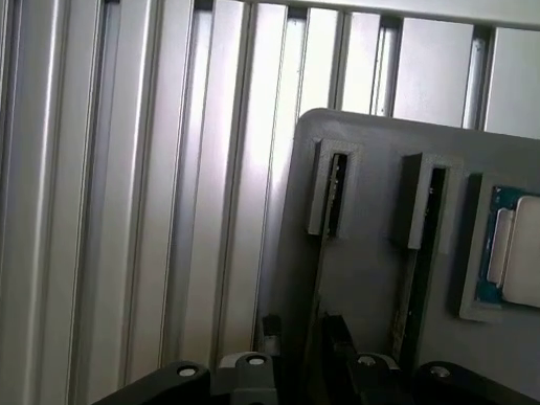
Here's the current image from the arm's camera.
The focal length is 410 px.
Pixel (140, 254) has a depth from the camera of 0.180 m.
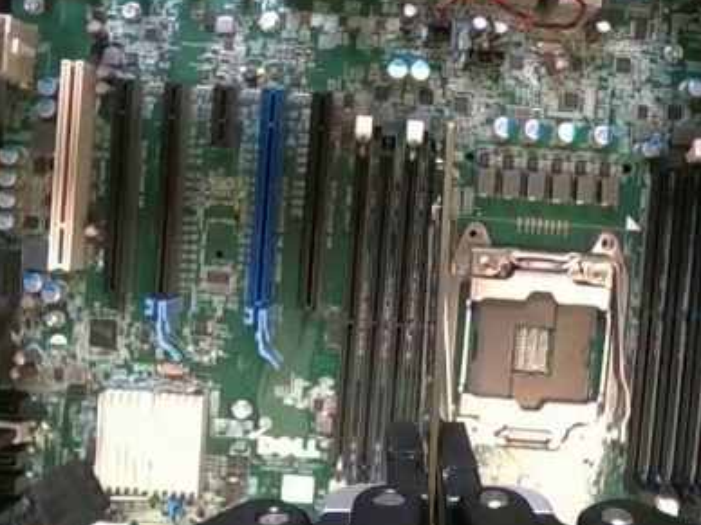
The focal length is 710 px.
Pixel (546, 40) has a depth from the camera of 0.294 m.
